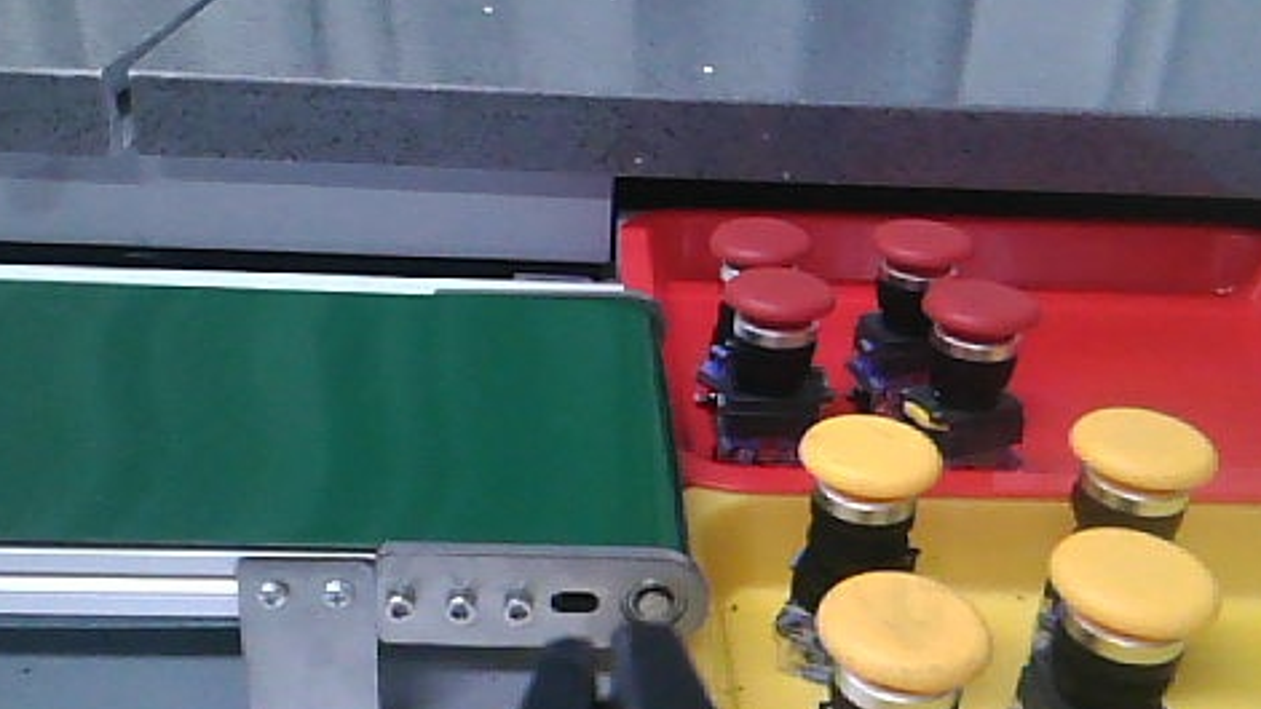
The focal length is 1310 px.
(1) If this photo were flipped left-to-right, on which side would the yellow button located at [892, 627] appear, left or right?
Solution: Left
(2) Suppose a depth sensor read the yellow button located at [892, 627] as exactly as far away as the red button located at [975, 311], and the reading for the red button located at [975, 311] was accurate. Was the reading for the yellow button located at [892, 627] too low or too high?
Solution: Too high
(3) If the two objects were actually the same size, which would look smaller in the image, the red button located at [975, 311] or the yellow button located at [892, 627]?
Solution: The red button
